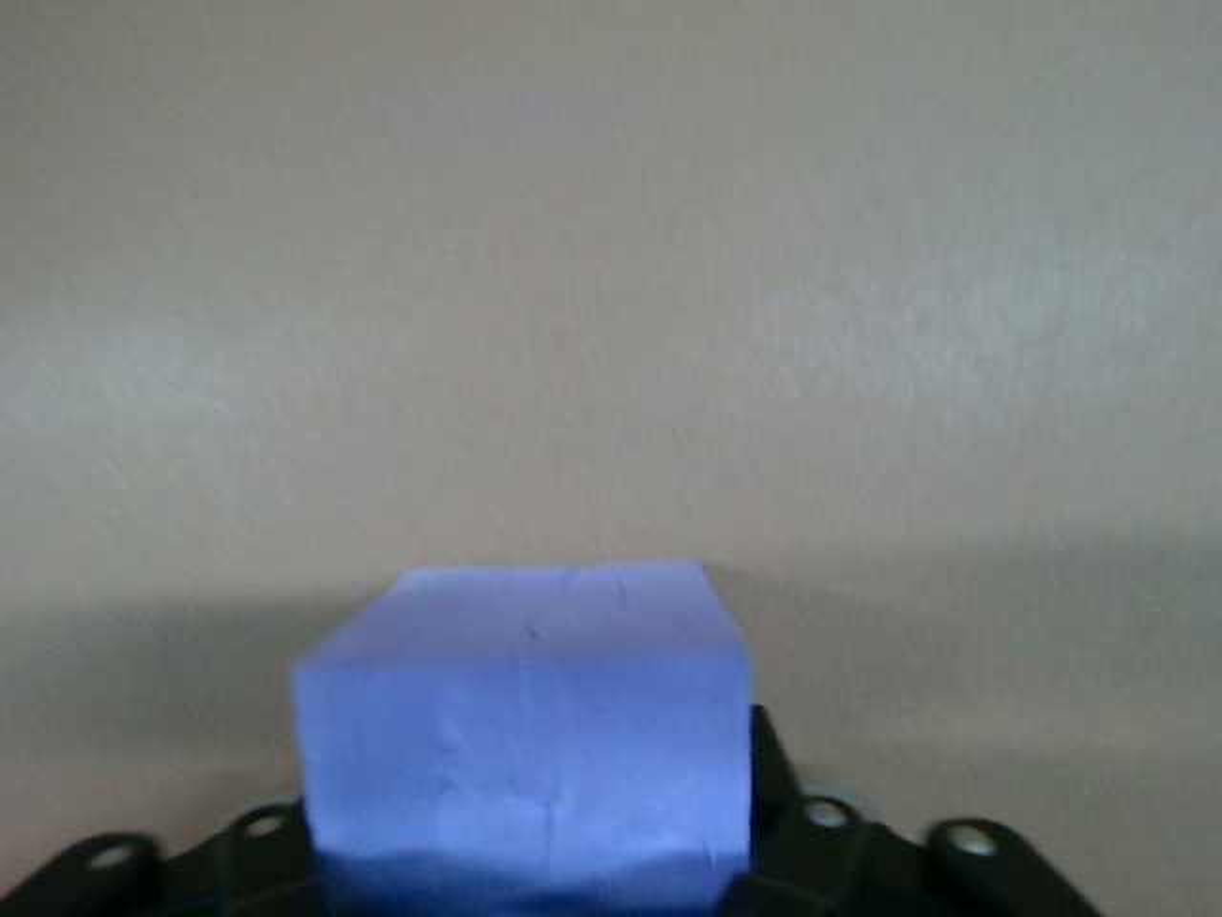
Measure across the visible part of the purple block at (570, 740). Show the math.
Real size ≈ 6.0 cm
Endpoints: (299, 745), (748, 737)
Apparent size = √((748 - 299)² + (745 - 737)²) = 449 px
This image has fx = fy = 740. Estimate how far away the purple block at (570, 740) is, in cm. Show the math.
Distance = focal length × real size / apparent size = 740 × 6.0 / 449 = 9.9 cm
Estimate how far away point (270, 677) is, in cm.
16.3
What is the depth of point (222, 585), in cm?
16.4
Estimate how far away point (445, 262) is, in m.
0.16
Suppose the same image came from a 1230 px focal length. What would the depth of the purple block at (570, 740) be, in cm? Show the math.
Distance = focal length × real size / apparent size = 1230 × 6.0 / 449 = 16.4 cm
